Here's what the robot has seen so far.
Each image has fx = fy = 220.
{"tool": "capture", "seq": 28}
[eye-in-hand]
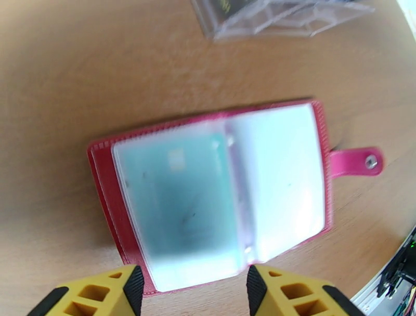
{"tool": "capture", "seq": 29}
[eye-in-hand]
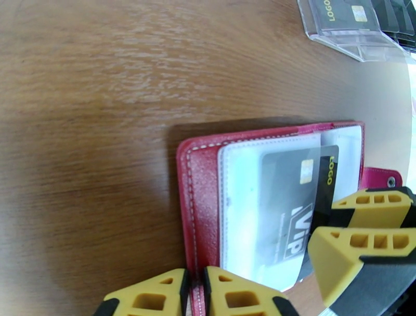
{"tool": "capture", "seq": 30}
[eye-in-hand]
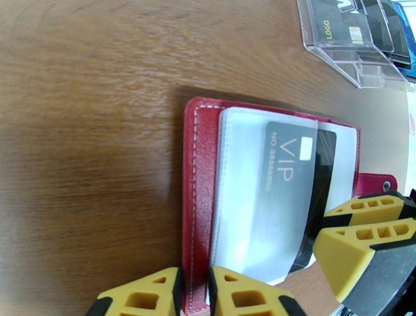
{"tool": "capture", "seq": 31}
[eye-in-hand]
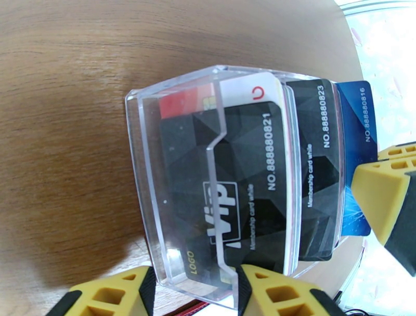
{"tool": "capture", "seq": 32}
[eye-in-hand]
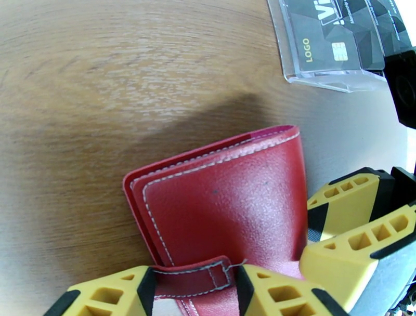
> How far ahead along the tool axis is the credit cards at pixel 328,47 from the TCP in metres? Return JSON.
{"answer_m": 0.052}
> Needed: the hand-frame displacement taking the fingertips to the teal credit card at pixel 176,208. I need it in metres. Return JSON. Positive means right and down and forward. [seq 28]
{"right_m": -0.014, "down_m": -0.011, "forward_m": 0.033}
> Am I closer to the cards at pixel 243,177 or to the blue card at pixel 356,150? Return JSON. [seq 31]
{"answer": "cards"}
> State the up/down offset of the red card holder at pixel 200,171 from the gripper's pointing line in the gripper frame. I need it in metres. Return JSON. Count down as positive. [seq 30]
{"down_m": -0.046}
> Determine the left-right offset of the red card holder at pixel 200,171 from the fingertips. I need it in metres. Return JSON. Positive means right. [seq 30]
{"right_m": -0.002}
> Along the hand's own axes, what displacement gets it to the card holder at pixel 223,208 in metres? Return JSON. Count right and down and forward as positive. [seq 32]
{"right_m": 0.006, "down_m": -0.034, "forward_m": 0.004}
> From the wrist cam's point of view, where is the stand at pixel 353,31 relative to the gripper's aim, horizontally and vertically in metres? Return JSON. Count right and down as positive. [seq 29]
{"right_m": 0.085, "down_m": -0.114}
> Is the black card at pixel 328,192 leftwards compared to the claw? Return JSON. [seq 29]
{"answer": false}
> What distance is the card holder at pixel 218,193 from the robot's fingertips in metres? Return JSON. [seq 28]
{"answer_m": 0.045}
